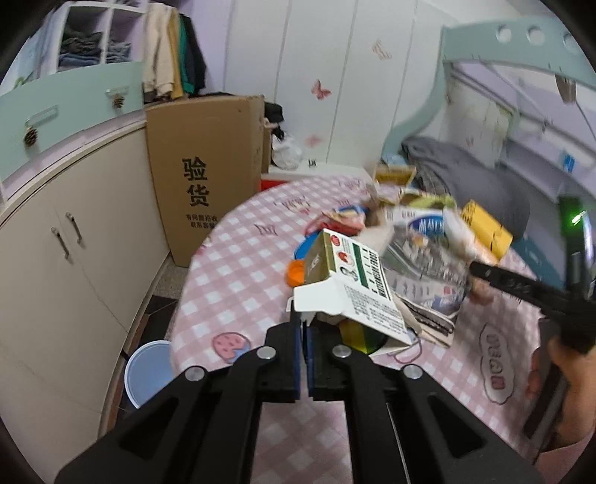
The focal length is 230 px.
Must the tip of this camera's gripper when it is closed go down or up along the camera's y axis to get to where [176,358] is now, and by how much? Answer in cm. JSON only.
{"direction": "down", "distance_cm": 4.8}

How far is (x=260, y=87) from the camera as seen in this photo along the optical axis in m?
1.153

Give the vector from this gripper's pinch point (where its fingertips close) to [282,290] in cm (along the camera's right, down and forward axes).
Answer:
(-1.6, 0.3, 7.6)

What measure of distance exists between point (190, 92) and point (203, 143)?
409 millimetres

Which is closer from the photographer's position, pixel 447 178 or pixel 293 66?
pixel 447 178

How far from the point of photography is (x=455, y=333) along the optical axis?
179 millimetres

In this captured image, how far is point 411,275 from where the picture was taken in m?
0.194

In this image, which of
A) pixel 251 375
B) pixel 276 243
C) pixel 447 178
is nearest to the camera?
pixel 251 375

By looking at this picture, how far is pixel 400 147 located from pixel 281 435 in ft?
5.438

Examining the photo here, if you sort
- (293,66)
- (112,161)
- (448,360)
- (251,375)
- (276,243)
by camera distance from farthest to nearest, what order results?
(293,66) > (112,161) > (276,243) > (448,360) > (251,375)

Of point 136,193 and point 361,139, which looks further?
point 361,139

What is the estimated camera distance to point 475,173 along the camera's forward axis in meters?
0.925

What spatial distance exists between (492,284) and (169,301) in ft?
3.781

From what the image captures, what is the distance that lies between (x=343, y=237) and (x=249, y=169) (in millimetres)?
762

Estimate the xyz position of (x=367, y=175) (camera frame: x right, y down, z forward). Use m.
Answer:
(0.437, -0.481, 1.396)

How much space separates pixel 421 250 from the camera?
22.0cm

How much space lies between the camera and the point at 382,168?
10.71 inches

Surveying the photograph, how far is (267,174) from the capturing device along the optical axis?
1216mm

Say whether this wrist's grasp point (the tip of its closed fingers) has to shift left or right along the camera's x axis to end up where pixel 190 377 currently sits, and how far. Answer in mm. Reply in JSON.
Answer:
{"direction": "left", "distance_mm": 36}

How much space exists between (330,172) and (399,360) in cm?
131.5

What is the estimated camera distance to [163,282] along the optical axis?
40.29 inches

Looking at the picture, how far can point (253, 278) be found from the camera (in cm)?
21.3

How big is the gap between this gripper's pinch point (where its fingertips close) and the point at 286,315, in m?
0.059

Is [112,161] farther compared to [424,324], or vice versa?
[112,161]

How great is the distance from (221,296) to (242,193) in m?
0.761

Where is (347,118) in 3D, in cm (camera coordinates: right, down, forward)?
(30.8, -85.2, 129.7)

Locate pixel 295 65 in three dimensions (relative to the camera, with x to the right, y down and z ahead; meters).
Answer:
(-0.027, -1.123, 1.069)
